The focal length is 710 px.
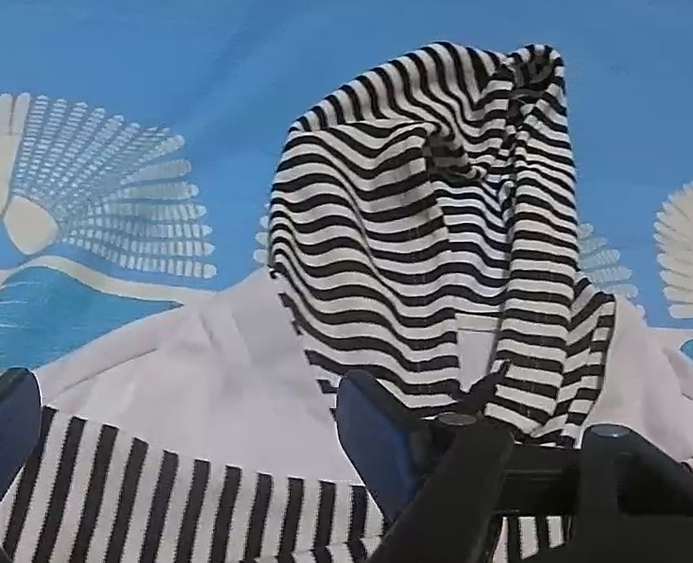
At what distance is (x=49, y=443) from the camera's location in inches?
11.91

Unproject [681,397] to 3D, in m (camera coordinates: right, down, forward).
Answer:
(0.223, 0.078, 0.422)

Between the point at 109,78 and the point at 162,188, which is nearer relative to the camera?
the point at 162,188

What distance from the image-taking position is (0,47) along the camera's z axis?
1.637ft

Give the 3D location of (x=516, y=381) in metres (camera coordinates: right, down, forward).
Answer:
(0.100, 0.058, 0.399)

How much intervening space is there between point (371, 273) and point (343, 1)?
13.41 inches

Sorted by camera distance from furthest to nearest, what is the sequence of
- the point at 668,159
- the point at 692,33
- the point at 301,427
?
the point at 692,33 > the point at 668,159 > the point at 301,427

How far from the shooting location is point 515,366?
0.41 meters

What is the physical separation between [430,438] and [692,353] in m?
0.44

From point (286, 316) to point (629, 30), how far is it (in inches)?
24.15

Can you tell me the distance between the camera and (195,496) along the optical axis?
319mm

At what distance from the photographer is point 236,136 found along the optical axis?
49.3 centimetres

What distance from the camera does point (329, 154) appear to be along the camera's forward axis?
1.541 feet

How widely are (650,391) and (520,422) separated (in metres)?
0.10

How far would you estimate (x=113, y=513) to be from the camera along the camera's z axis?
302mm

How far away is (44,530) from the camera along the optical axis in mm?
289

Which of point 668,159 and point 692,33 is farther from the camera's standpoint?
point 692,33

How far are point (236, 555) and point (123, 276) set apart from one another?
0.583 ft

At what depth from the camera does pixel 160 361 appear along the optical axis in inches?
14.32

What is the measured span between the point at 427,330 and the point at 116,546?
0.22 metres

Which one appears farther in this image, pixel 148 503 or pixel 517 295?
pixel 517 295

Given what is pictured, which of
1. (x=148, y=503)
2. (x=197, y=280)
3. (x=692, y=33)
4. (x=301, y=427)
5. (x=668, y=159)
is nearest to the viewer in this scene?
(x=148, y=503)

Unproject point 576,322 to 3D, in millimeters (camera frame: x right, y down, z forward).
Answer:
(148, 28, 435)
